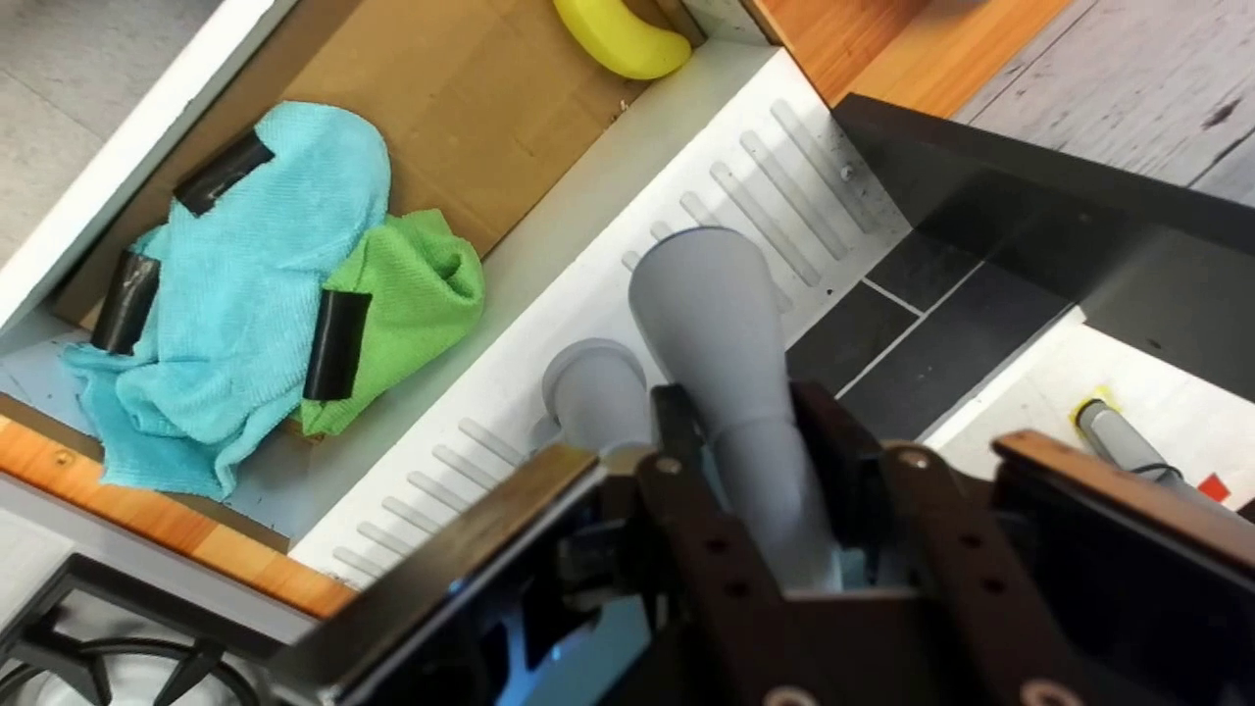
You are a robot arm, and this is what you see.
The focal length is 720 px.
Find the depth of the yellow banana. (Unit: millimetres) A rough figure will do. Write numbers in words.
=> Three hundred fifty-seven millimetres.
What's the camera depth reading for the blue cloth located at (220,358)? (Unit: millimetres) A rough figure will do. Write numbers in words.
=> Three hundred thirty-five millimetres.
